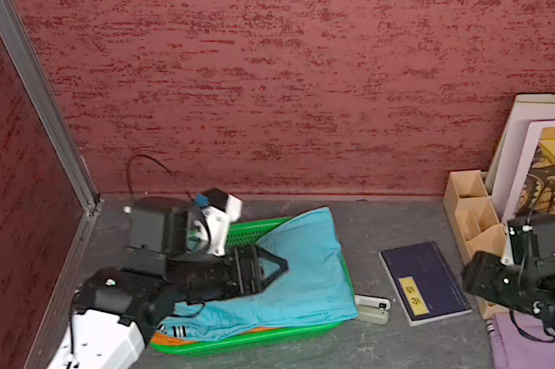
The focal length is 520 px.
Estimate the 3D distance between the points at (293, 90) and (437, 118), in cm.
30.7
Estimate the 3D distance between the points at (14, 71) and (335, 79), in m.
0.599
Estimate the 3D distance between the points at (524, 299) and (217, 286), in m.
0.392
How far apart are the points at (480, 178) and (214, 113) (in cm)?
58.8
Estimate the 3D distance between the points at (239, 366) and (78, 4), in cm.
69.8
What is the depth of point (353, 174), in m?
1.220
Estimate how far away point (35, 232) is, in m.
1.042
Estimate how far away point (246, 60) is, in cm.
99.3
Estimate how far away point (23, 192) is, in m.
1.003
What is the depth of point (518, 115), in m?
0.977
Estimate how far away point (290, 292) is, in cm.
90.3
